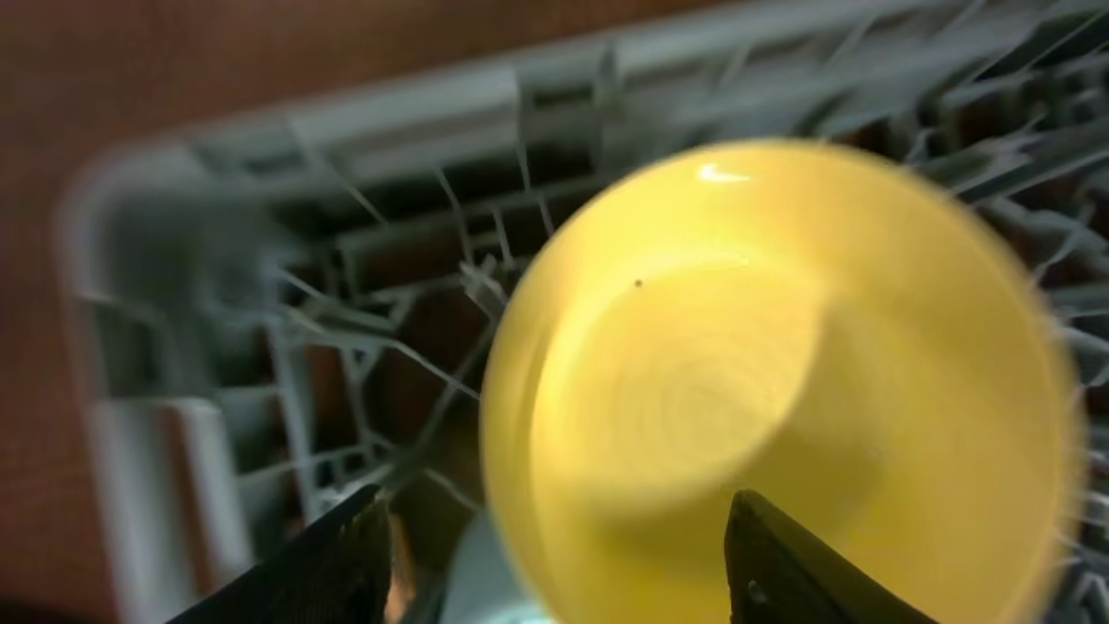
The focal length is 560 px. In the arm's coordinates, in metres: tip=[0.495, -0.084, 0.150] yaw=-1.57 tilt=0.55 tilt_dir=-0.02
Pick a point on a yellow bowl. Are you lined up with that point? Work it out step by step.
Yellow bowl: at (894, 404)
Going straight down, the gripper lands at: (548, 465)
Gap right in the picture ≈ 0.092 m
Gap up in the picture ≈ 0.017 m
Picture right, in the arm's axes = (cos(yaw), sin(yaw)) = (cos(-1.57), sin(-1.57)) = (0.001, -1.000)
Picture up, in the arm's axes = (-sin(yaw), cos(yaw)) = (1.000, 0.001)
Move = gap right × picture right + gap up × picture up = 0.092 × (0.001, -1.000) + 0.017 × (1.000, 0.001) = (0.017, -0.092) m
Goal = tip + move = (0.495, -0.084) + (0.017, -0.092) = (0.512, -0.176) m
Distance to move = √(0.017² + (-0.092)²) = 0.094 m
Lined up (within 0.02 m)? 0.094 ≥ 0.02, so no
